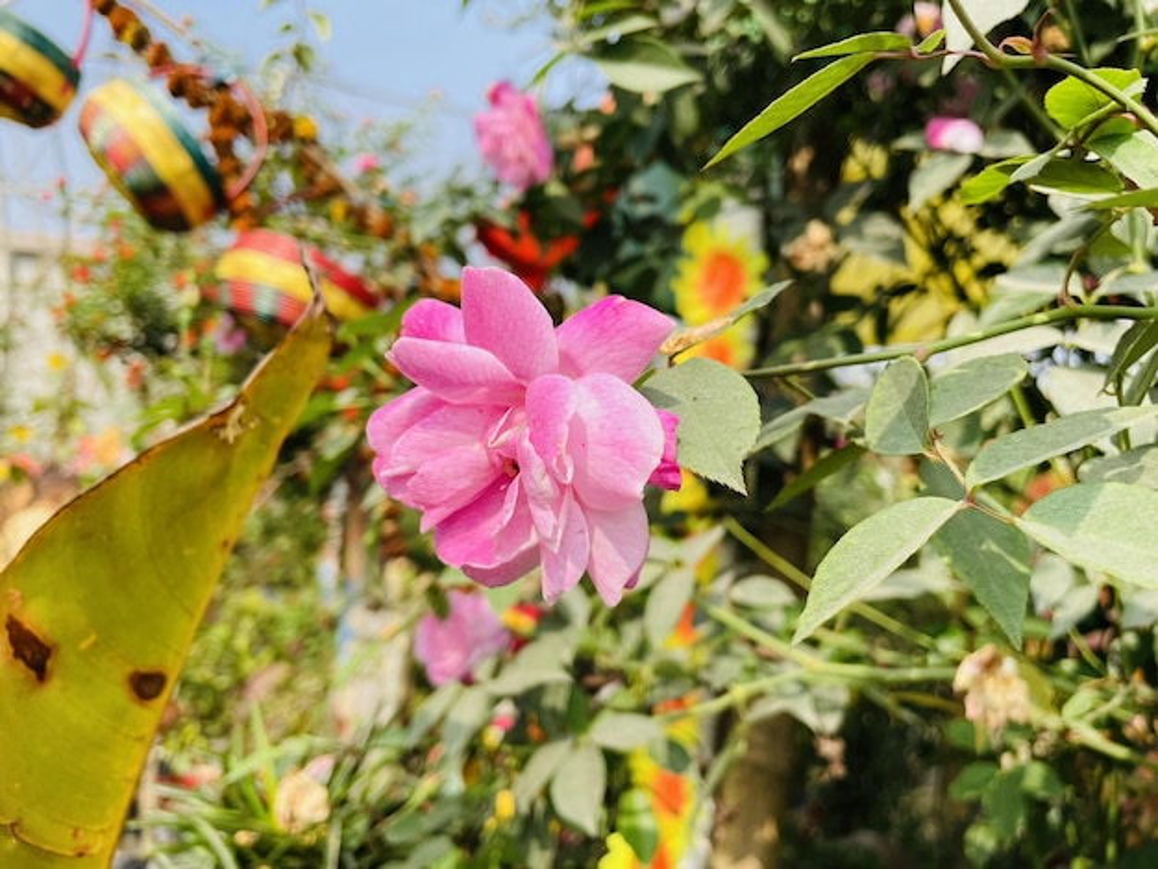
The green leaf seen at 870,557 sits 0.41 m from the camera.
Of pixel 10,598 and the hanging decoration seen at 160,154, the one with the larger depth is the hanging decoration seen at 160,154.
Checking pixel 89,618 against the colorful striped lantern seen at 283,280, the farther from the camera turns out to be the colorful striped lantern seen at 283,280.
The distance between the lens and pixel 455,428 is 0.44 m.
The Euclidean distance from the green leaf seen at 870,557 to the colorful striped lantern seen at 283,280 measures 0.56 m.
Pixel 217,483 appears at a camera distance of 0.52 m.
